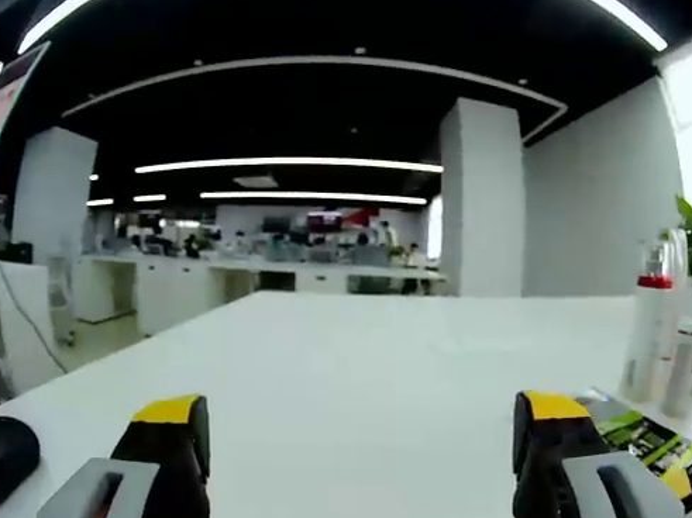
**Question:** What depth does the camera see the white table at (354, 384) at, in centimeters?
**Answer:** It's roughly 29.6 cm from the lens.

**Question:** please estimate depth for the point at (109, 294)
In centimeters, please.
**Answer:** About 244.6 cm.

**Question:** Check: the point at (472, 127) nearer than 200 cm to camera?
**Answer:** no

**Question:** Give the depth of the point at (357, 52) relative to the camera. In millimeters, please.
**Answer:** 2120 mm from the camera.

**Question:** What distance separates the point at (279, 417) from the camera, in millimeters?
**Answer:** It's roughly 220 mm from the lens.

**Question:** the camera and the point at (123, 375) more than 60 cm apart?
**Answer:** no

